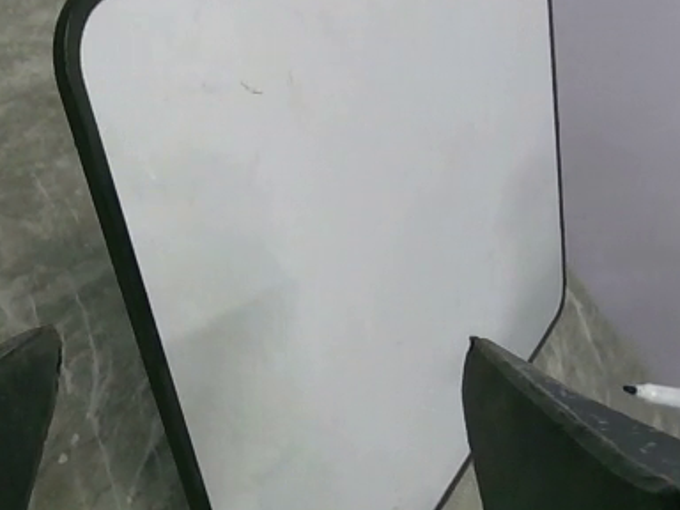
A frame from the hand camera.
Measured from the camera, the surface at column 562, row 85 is 69.4 cm away.
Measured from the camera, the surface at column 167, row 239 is 20.6 cm away.
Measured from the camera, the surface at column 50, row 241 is 34.5 cm away.
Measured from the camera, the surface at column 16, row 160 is 35.5 cm away.
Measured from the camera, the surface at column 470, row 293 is 41.0 cm away.
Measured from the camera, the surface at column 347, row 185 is 29.1 cm away.
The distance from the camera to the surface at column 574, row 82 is 68.7 cm.
